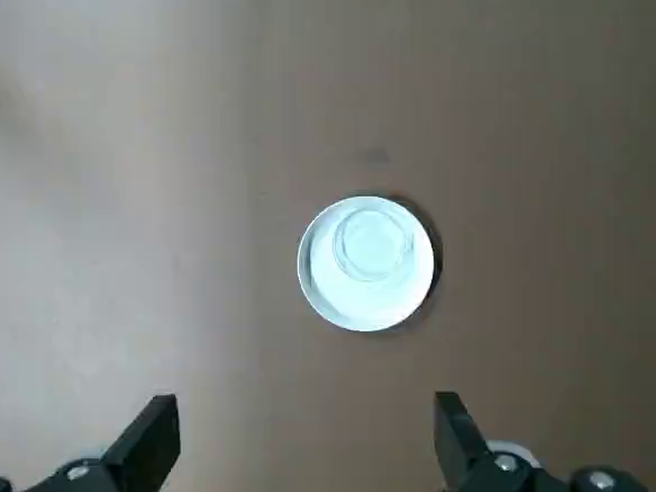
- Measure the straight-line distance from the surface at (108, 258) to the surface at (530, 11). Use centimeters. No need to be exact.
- The distance is about 67 cm.
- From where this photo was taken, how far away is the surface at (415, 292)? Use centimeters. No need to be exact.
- That's 60 cm.
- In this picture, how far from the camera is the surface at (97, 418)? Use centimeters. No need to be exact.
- 64 cm, roughly.
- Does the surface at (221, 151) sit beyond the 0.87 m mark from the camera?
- No.
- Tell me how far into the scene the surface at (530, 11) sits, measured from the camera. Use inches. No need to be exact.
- Somewhere near 22 in.
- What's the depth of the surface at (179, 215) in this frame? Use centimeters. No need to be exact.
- The surface at (179, 215) sits about 61 cm away.
